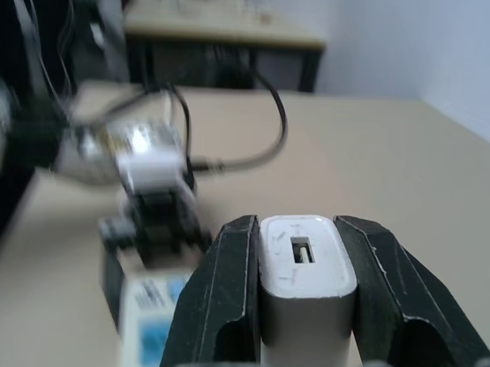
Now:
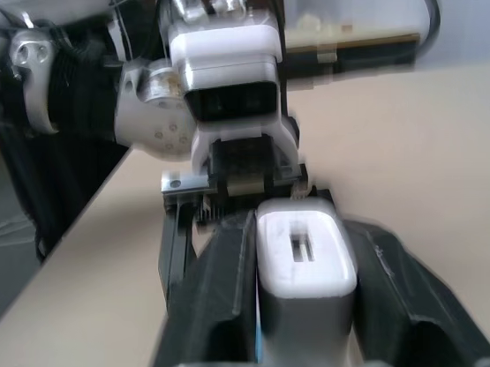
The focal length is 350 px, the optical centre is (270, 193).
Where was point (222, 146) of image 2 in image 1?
[142, 197]
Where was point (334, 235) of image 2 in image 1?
on the gripper
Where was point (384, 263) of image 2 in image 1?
on the gripper
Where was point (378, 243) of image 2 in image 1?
on the gripper
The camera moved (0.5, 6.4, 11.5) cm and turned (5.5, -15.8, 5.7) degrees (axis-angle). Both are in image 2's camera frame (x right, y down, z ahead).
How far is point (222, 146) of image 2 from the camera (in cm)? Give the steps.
In image 1: (142, 197)
Lens distortion: small
With the camera's turn undone = (142, 197) rotated by (-5.5, 15.8, -5.7) degrees = (246, 237)
Shift in y = 237 − 146 = 91 px
Pixels from centre = 237 − 193 = 44 px
Depth = (focal length × move down − pixels from centre × move ahead) / shift = (350 × 6.4 − 44 × 11.5) / 91 = (2240 − 506) / 91 = 1734 / 91 = 19.1 cm
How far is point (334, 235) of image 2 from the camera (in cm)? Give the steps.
In image 1: it moves with the camera, so can't triangulate
Depth ≈ 8.9 cm
